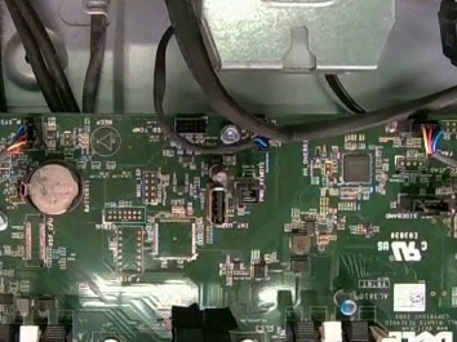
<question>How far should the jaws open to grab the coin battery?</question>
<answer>21 mm.</answer>
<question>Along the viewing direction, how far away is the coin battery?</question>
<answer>202 mm.</answer>
